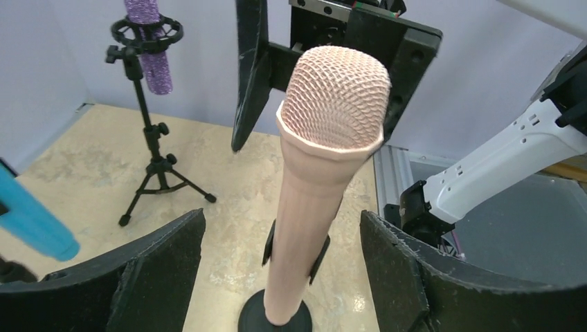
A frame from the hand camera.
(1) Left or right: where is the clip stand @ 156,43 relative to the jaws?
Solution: left
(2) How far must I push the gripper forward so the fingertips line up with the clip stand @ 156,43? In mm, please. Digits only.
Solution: 316
